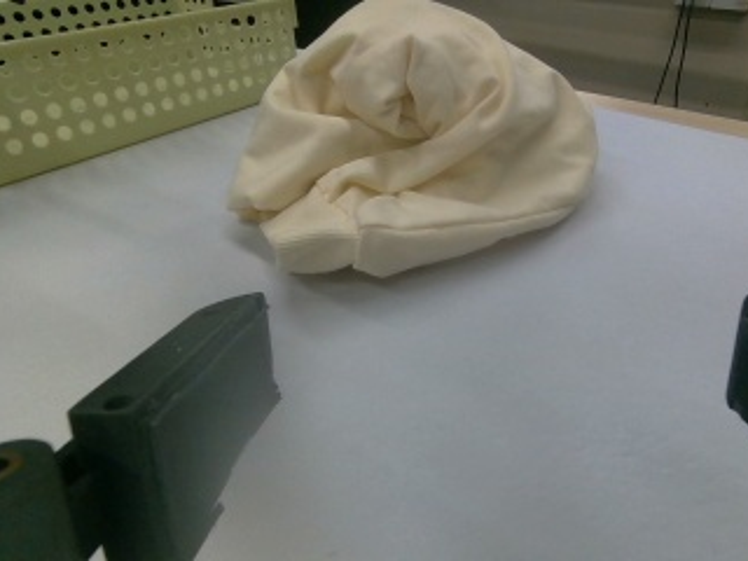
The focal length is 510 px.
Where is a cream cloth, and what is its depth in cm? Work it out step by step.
Location: (421, 155)
Endpoints: (312, 46), (486, 244)
Span in pixels = sqrt((486 - 312)**2 + (244 - 46)**2) = 264 px
Physical span ~ 13.8 cm
Depth = focal length * physical span / span in pixels = 510 * 13.8 / 264 = 26.7 cm
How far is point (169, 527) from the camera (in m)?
0.061
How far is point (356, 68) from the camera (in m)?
0.251
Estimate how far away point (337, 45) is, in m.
0.259
